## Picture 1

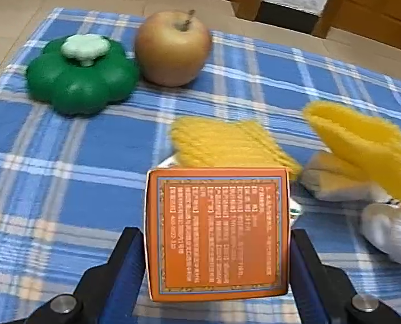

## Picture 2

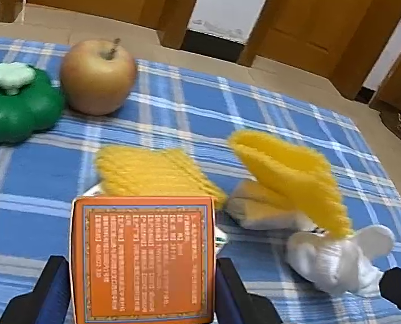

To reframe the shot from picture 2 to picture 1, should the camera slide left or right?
left
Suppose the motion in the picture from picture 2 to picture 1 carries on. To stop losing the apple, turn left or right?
right
